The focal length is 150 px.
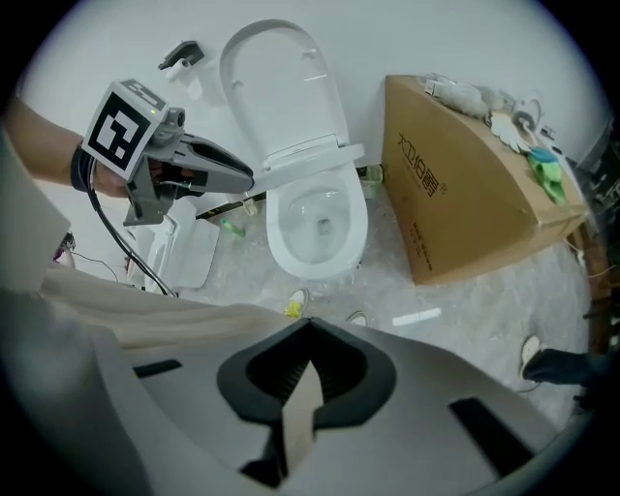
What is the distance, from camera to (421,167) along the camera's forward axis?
0.409 m

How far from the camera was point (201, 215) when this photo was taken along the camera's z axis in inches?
49.74

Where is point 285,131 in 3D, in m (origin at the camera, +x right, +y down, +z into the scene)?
(-0.100, -0.449, 0.480)

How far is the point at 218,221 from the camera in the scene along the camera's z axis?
4.100 feet

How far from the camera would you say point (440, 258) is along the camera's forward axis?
0.416m

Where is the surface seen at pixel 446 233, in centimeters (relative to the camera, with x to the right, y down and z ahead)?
(42.9, -3.8, 36.4)

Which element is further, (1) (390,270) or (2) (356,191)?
(1) (390,270)

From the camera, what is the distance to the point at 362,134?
681 mm

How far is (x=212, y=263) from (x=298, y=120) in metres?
1.166

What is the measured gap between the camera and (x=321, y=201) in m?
0.667

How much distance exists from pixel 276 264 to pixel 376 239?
623mm

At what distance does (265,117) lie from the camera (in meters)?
0.425

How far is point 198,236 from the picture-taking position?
0.977 meters

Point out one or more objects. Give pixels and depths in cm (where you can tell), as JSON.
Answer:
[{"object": "bowl", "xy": [281, 248], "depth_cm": 45.2}, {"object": "seat ring", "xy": [316, 157]}]

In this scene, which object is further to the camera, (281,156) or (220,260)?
(220,260)

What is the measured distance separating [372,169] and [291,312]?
1022 mm

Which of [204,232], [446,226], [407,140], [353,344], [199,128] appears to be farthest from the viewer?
[204,232]

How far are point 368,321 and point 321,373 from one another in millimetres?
686
